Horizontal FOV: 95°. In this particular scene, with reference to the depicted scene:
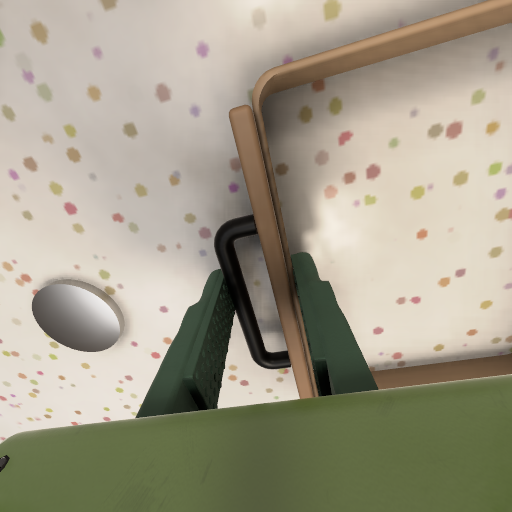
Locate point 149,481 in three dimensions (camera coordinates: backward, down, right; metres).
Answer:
(-0.038, 0.036, -0.017)

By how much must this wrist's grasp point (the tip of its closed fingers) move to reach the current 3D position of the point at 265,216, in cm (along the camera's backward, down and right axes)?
(5.6, -2.2, -0.1)

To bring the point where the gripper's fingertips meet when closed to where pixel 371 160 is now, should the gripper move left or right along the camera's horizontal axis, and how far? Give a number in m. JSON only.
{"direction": "right", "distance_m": 0.054}

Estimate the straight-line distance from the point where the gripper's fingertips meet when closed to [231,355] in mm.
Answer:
80

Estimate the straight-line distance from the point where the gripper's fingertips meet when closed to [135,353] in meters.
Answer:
0.13

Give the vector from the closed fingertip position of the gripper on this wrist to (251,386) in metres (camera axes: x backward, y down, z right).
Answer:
(-0.048, 0.101, -0.008)

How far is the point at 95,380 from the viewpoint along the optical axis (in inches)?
7.81

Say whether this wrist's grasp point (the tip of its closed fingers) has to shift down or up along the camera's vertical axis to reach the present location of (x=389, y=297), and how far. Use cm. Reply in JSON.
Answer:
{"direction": "down", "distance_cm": 2.0}

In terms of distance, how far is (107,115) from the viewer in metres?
0.11

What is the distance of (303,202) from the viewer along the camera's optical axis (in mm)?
127

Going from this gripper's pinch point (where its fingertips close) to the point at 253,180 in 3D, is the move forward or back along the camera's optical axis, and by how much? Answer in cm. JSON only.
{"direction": "back", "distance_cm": 6.2}

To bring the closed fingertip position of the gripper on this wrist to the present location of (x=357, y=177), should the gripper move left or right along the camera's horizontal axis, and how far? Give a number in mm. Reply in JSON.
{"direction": "right", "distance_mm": 48}

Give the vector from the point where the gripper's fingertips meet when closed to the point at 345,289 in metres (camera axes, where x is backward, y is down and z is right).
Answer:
(-0.004, 0.014, 0.053)

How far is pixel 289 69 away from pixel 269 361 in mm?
144

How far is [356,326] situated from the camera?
16.2 centimetres

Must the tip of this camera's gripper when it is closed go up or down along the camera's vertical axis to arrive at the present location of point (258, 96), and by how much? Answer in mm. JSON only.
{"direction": "up", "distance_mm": 65}

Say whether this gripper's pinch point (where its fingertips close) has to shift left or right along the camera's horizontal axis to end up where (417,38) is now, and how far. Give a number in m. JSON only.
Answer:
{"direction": "right", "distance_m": 0.052}

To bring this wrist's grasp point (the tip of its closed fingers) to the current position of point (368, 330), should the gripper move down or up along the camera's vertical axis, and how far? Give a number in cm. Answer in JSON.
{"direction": "down", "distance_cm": 4.5}

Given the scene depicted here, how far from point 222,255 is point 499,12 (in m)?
0.13
